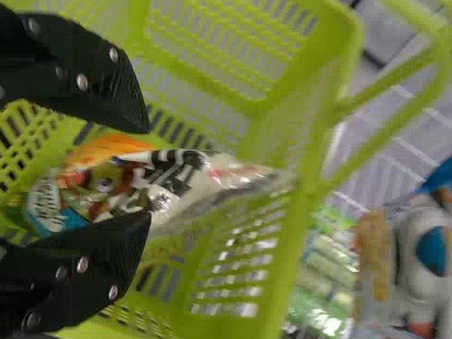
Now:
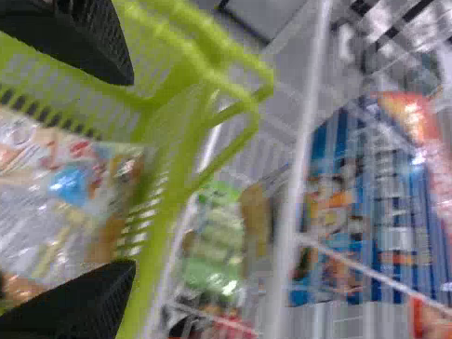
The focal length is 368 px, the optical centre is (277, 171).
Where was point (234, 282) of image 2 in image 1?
[338, 322]
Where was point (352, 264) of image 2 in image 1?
out of view
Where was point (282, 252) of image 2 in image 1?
out of view
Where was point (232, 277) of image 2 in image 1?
[336, 317]
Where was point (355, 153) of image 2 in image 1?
out of view
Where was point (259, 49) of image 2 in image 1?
[373, 73]
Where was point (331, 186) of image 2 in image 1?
out of view
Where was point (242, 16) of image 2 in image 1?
hidden
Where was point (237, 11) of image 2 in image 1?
hidden
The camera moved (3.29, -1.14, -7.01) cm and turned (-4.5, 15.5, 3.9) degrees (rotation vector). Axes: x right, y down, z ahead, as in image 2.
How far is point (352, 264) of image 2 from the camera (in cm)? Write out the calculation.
In image 1: out of view, so can't triangulate
Depth by eye ≈ 27.9 cm
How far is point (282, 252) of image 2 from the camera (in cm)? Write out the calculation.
In image 1: out of view, so can't triangulate
Depth by eye ≈ 23.8 cm
